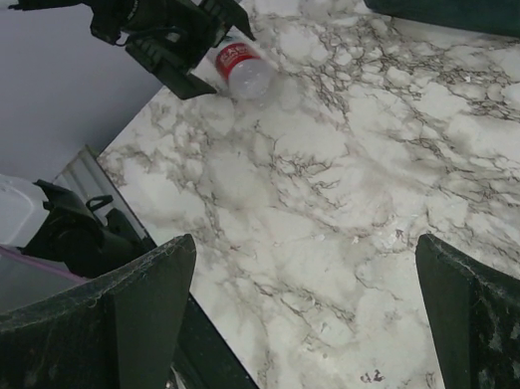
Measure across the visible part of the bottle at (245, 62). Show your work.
True span ≈ 5.7 cm
Edge pixels: (226, 83), (256, 52)
Span in the image = sqrt((256 - 226)^2 + (83 - 52)^2) = 43 px
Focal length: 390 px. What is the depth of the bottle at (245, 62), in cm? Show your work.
Depth = focal length * true span / span in the image = 390 * 5.7 / 43 = 51.7 cm
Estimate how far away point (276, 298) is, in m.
0.421
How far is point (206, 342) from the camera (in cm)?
43.2
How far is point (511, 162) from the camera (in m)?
0.380
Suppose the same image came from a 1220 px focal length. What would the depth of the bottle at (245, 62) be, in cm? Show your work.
Depth = focal length * true span / span in the image = 1220 * 5.7 / 43 = 161.7 cm
